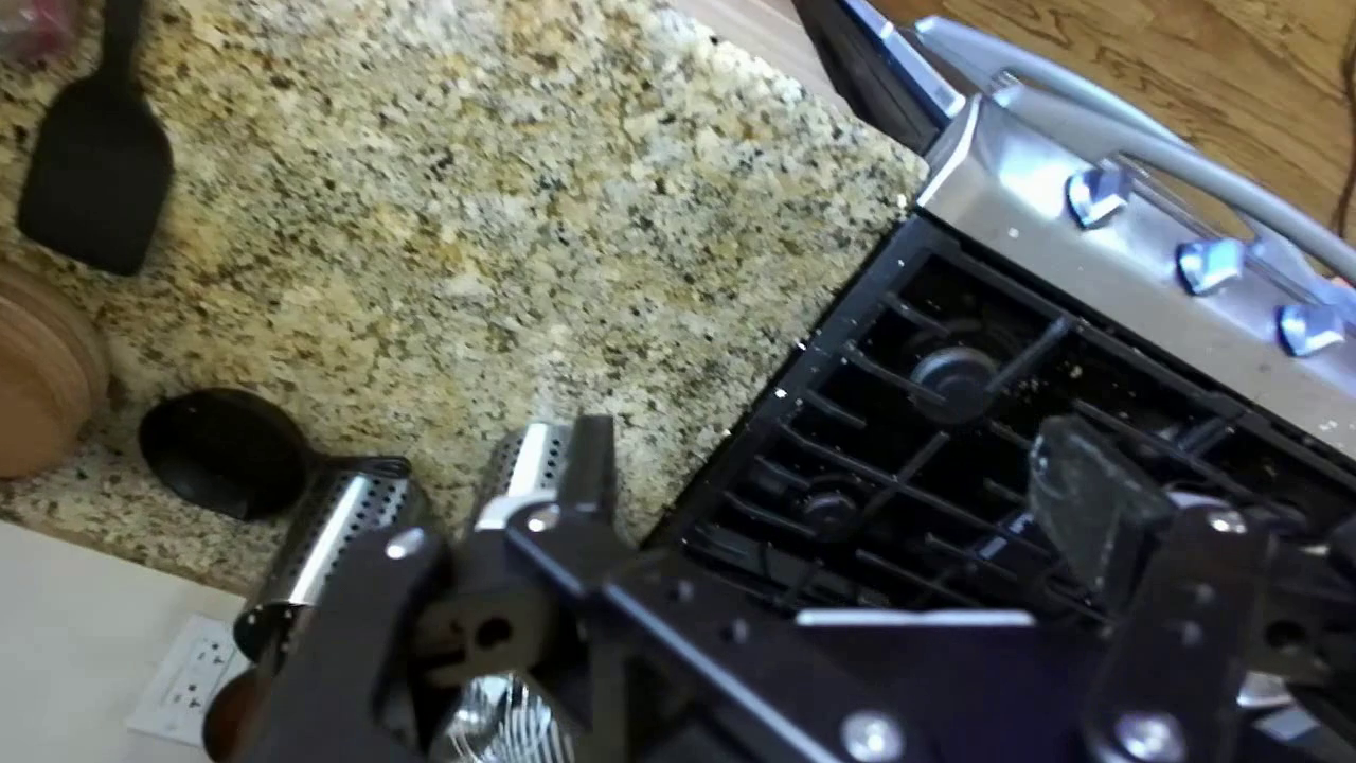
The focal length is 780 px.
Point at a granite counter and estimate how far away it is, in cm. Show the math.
Pixel: (478, 211)
Edge pixels: (70, 297), (833, 297)
Apparent span = 833 − 70 = 763 px
Actual span ≈ 66.4 cm
Distance = focal length × actual span ÷ apparent span = 780 × 66.4 ÷ 763 = 67.9 cm
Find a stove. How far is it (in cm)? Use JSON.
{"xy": [952, 424], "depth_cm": 74.4}
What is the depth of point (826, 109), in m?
0.58
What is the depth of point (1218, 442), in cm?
74.6
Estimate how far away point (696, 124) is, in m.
0.59
